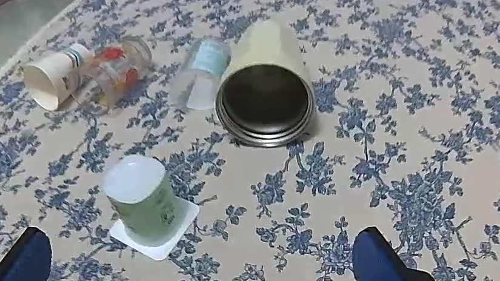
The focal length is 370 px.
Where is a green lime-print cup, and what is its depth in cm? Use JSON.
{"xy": [137, 189], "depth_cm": 27.0}
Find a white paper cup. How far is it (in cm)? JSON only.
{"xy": [50, 79], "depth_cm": 44.5}
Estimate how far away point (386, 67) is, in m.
0.418
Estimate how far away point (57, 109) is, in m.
0.481
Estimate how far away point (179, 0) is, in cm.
68.2
